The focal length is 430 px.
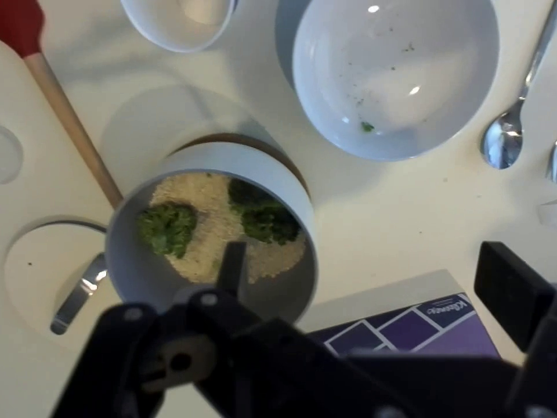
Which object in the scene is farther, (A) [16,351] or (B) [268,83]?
(A) [16,351]

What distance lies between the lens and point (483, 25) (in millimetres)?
364

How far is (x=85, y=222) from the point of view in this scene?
0.52 m

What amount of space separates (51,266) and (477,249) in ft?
1.72

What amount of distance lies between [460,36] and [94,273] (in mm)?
485

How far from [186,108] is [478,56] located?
288 mm

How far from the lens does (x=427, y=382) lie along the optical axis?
8.7 centimetres

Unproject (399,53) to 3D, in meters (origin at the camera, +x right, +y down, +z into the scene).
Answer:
(0.117, -0.151, 0.412)

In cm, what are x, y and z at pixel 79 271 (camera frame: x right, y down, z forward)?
(-25.2, 8.0, 54.0)

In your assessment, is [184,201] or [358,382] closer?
[358,382]

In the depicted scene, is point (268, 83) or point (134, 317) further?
point (268, 83)

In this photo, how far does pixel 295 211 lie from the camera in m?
0.37

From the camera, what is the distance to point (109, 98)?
45.5 cm

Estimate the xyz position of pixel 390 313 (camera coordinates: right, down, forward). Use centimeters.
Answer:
(14.5, 13.5, 55.0)

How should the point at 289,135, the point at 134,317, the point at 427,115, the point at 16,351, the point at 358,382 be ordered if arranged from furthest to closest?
1. the point at 16,351
2. the point at 289,135
3. the point at 427,115
4. the point at 134,317
5. the point at 358,382

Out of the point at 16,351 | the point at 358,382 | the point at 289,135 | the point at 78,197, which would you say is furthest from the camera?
the point at 16,351

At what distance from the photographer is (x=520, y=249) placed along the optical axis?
0.50 m

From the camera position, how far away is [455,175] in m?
0.47

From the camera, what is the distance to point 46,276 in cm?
54.5

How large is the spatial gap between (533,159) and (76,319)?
1.929 feet

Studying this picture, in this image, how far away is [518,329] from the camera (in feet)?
0.43

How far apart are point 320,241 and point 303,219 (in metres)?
0.14

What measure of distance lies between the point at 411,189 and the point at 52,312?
19.09 inches
